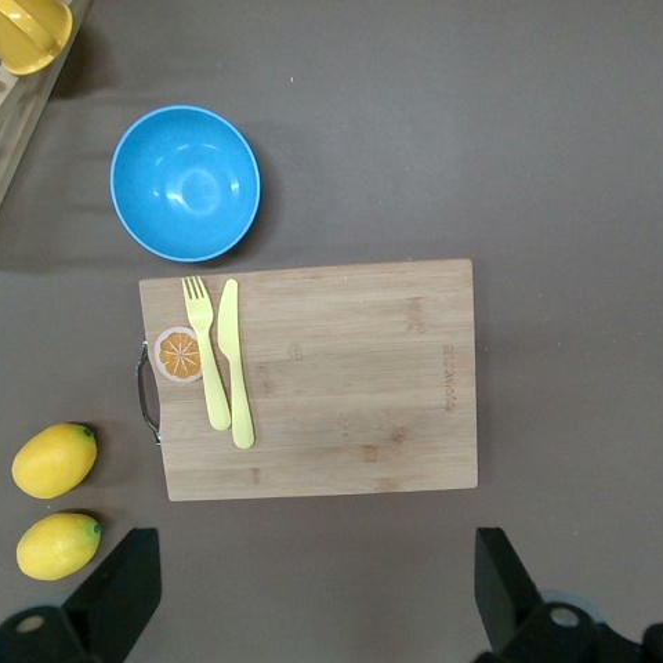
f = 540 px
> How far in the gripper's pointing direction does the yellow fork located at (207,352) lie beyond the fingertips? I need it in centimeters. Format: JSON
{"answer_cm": 37}
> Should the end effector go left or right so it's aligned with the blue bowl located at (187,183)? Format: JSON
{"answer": "left"}
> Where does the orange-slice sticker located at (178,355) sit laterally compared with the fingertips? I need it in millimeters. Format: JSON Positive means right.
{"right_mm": -164}
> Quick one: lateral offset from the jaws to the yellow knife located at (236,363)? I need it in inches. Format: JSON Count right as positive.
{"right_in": -4}
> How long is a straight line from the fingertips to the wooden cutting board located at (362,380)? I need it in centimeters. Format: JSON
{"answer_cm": 37}
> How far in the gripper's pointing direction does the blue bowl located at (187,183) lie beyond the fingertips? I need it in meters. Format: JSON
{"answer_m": 0.36}
